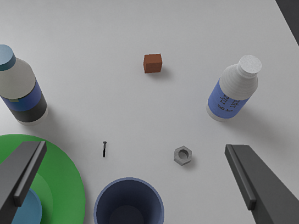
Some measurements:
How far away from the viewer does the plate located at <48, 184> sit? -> 46.6 centimeters.
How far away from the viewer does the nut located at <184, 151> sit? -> 50.5 centimeters.
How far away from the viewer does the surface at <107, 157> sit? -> 49.7 centimeters.
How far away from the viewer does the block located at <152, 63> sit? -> 54.5 centimeters.
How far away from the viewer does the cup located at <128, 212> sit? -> 46.0 centimeters.
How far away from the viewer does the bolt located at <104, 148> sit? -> 49.9 centimeters.
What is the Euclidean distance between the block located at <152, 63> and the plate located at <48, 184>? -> 25.9 centimeters.
